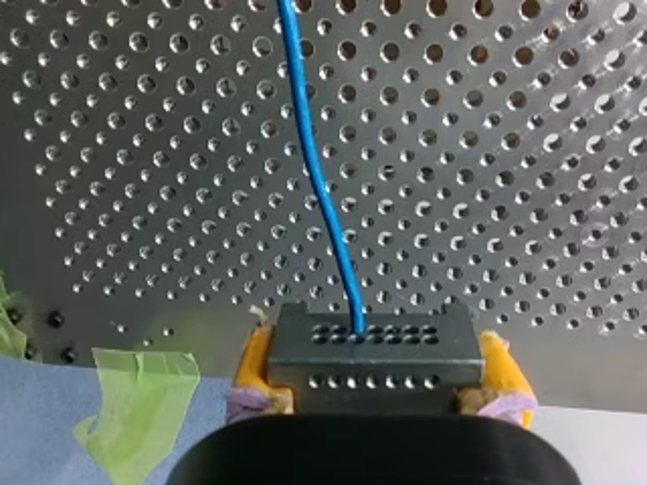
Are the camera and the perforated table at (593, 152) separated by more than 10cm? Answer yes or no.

Yes.

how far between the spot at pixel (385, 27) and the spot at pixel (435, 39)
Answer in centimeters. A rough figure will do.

From the spot at pixel (385, 27) to the spot at pixel (435, 39) it is 2cm.

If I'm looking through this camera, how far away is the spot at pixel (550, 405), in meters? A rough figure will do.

From the lens, the spot at pixel (550, 405) is about 0.37m away.

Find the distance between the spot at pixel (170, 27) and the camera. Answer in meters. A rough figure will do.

The camera sees the spot at pixel (170, 27) at a depth of 0.29m.

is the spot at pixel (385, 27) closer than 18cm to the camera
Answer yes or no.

No.

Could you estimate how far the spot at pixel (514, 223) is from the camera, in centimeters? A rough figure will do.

Seen from the camera, the spot at pixel (514, 223) lies at a depth of 31cm.

